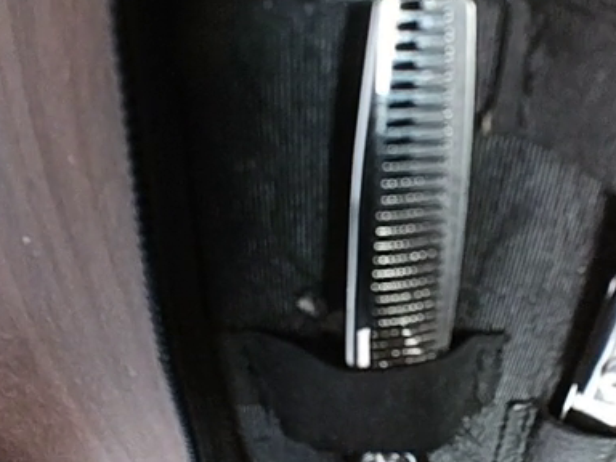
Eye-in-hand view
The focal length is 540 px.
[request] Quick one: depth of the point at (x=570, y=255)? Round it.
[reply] About 6 cm
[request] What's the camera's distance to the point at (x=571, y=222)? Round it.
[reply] About 6 cm
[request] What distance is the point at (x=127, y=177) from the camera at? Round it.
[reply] About 8 cm
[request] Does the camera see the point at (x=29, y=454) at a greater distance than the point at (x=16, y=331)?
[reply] Yes
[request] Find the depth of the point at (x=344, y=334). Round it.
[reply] About 7 cm
